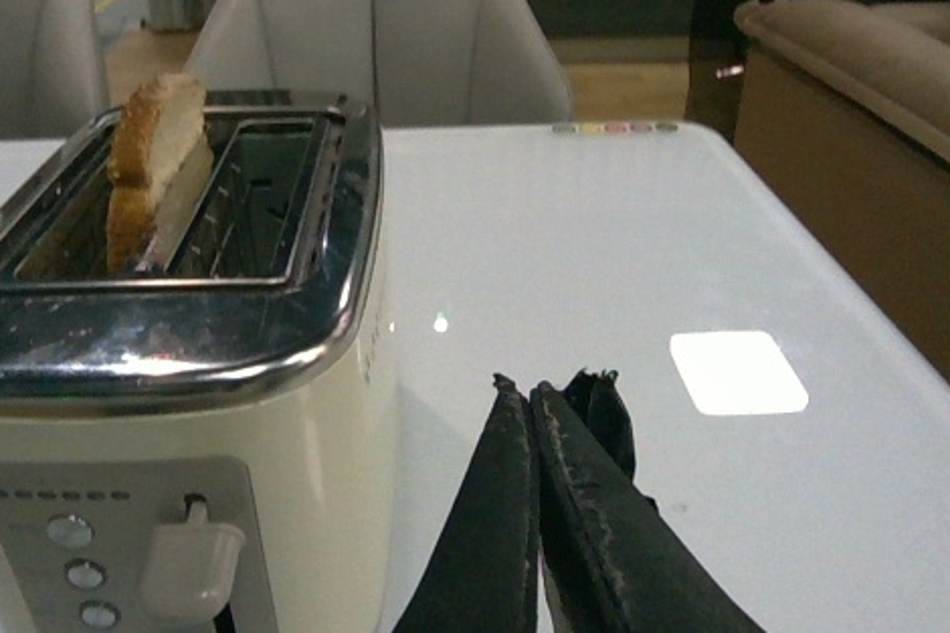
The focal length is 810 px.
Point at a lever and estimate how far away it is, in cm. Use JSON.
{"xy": [193, 567], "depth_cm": 22.8}
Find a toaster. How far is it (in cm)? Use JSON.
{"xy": [144, 429], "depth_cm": 22.7}
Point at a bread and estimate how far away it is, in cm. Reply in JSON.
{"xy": [156, 166], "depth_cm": 31.6}
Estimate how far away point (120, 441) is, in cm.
22.8
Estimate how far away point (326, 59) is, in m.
1.002
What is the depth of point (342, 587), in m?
0.289
